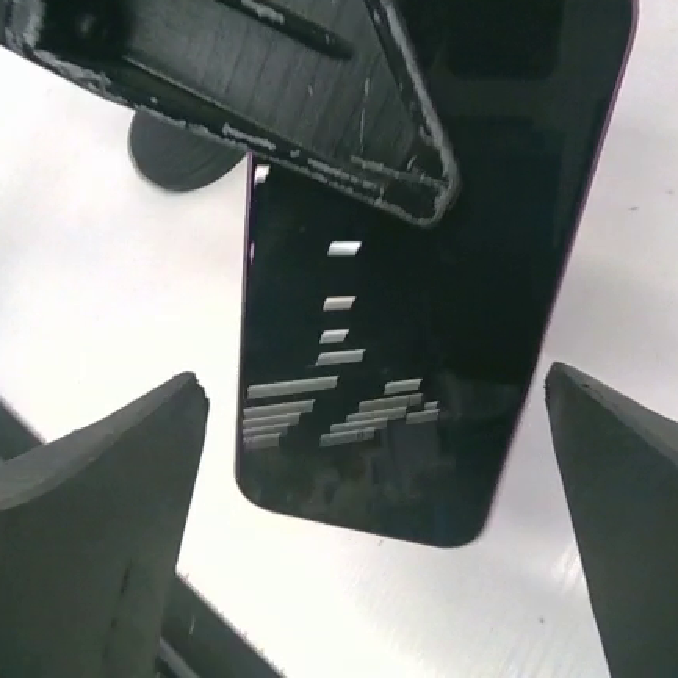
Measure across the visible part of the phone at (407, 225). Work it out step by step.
Actual span ≈ 6.8 cm
Edge pixels: (251, 184), (563, 267)
Apparent span = √((563 - 251)² + (267 - 184)²) = 323 px
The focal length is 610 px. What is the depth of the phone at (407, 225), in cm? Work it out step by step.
Depth = focal length · actual span / apparent span = 610 · 6.8 / 323 = 12.8 cm
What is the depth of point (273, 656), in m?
0.272
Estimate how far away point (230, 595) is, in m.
0.291
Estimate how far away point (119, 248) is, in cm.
42.2
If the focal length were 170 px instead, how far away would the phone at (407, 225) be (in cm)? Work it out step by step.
Depth = focal length · actual span / apparent span = 170 · 6.8 / 323 = 3.6 cm
